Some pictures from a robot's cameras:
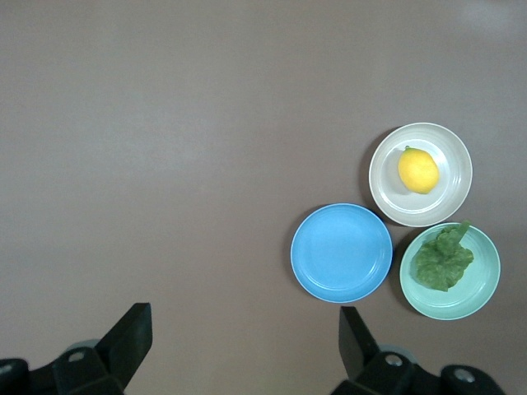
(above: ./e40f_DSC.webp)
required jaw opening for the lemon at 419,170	72 mm
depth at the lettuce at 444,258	626 mm
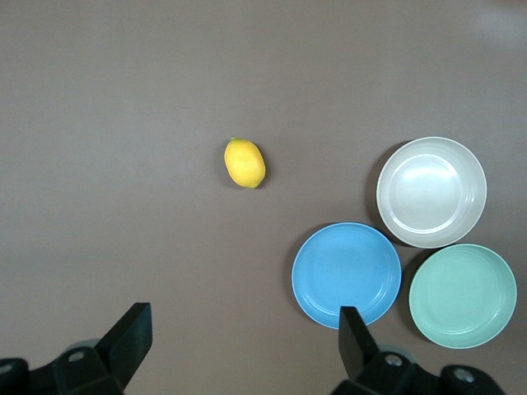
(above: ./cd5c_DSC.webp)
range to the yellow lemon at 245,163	517 mm
